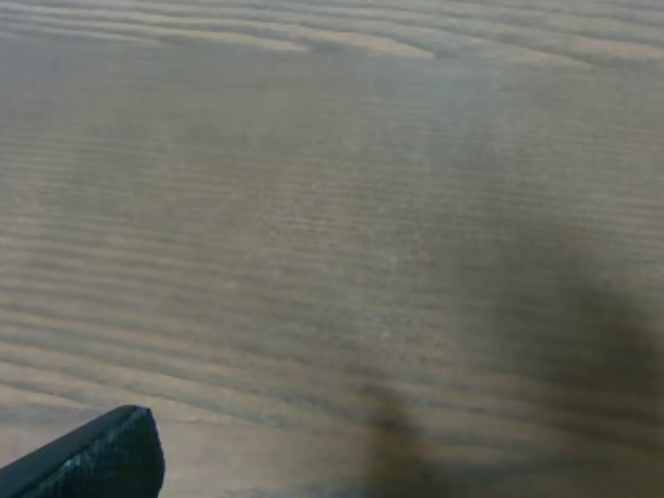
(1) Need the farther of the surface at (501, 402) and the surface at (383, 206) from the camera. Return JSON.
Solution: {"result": "surface at (383, 206)"}
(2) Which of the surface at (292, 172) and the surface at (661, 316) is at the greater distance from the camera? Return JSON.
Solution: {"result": "surface at (292, 172)"}
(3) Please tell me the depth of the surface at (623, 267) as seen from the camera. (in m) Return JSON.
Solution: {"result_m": 0.215}
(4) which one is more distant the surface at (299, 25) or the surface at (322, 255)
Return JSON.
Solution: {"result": "surface at (299, 25)"}
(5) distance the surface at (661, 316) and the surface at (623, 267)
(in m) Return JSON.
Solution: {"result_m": 0.023}
